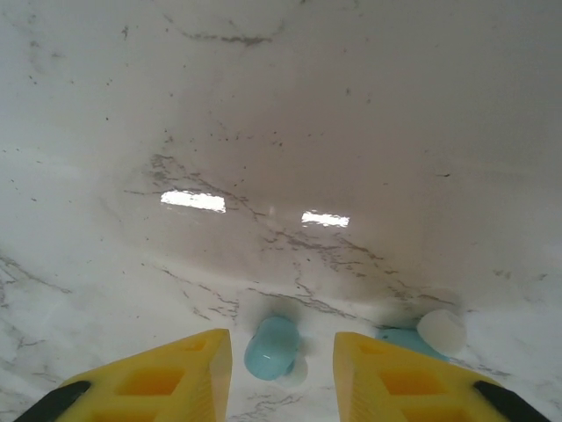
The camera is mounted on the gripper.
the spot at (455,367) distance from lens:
7.0 cm
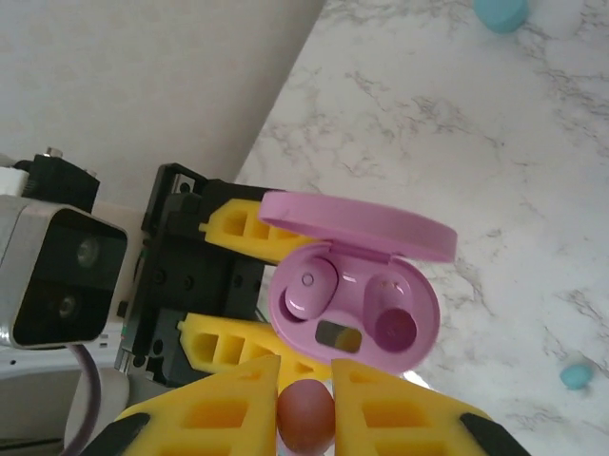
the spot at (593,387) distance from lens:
28.6 cm
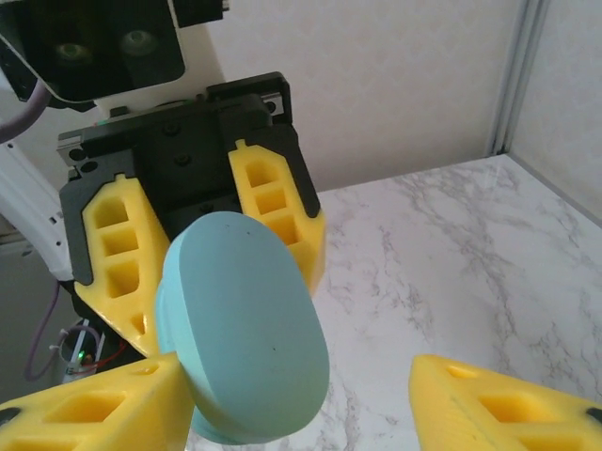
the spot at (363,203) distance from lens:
72.1 cm
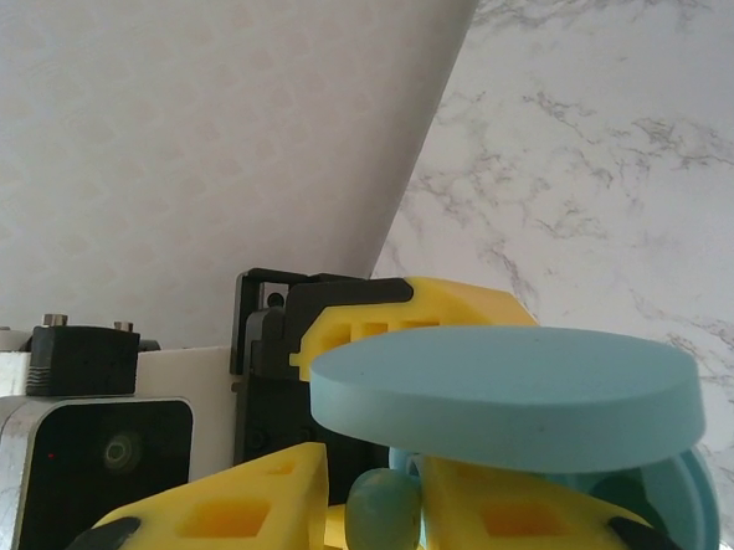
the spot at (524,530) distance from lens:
7.1 cm
